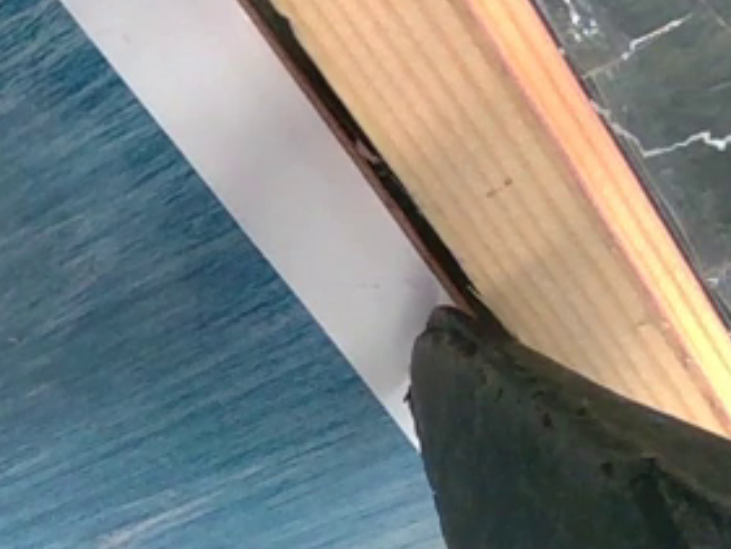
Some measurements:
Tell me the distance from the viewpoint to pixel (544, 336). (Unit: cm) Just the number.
15.4
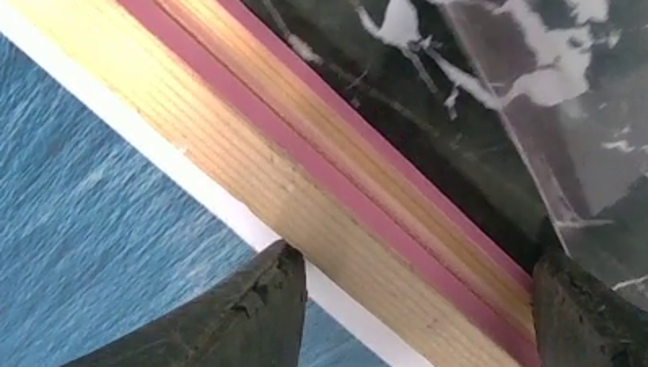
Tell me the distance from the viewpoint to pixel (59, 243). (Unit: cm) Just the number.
17.6
